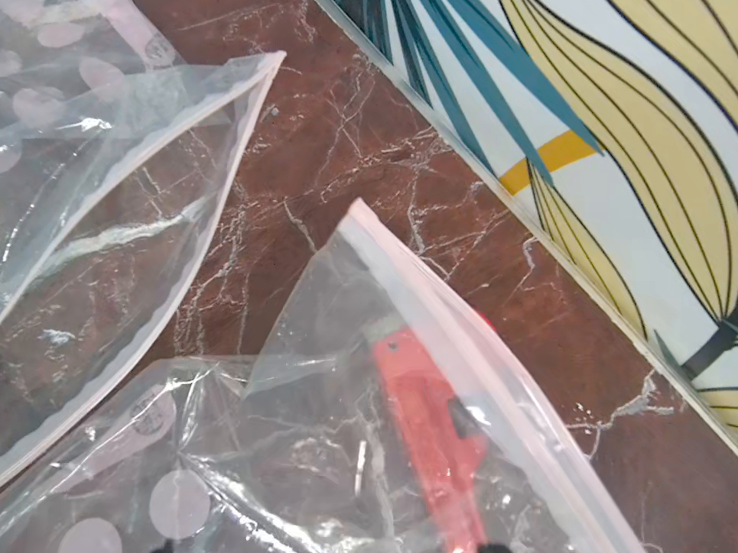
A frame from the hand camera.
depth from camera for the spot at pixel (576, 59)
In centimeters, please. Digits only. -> 25.8
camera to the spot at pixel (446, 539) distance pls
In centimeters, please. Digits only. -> 22.9
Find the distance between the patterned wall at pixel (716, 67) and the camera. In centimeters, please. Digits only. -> 21.1
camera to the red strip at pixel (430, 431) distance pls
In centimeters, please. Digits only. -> 23.4
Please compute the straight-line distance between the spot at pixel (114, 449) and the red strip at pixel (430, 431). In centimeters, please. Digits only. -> 14.3
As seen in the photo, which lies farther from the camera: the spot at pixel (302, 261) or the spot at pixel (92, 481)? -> spot at pixel (302, 261)
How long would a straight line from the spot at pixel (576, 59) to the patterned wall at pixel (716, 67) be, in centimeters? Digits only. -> 6.2
